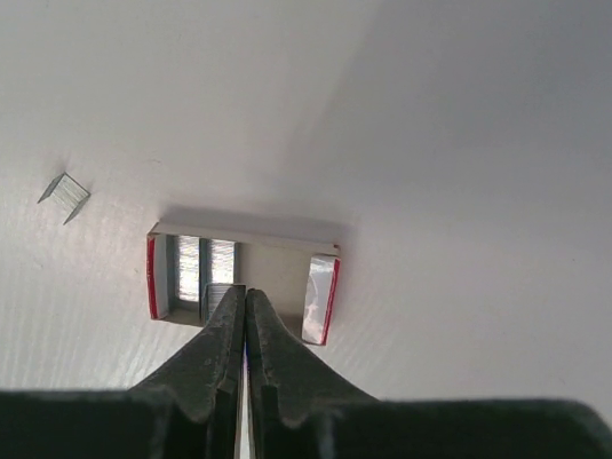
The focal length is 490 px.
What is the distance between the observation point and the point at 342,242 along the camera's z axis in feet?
0.573

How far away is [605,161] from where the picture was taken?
157 mm

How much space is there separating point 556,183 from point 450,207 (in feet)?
0.104

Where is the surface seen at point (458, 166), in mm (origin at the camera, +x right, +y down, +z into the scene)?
(47, -20, 161)

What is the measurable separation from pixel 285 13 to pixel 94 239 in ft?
0.355

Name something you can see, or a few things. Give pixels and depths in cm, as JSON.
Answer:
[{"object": "open red-edged tray", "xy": [247, 231], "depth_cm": 17.6}]

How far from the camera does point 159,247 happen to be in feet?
0.575

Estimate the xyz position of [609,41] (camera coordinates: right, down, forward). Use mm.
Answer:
(82, -51, 144)

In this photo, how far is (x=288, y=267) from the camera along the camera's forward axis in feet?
0.591

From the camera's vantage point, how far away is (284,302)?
186 millimetres

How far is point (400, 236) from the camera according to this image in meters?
0.172

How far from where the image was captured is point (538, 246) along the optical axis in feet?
0.557

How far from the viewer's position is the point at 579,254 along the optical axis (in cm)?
17.0

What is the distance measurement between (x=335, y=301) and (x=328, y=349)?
2.2 centimetres

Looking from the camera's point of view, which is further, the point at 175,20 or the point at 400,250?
the point at 400,250

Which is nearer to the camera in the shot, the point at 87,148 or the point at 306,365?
the point at 306,365

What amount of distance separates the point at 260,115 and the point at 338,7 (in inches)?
1.53
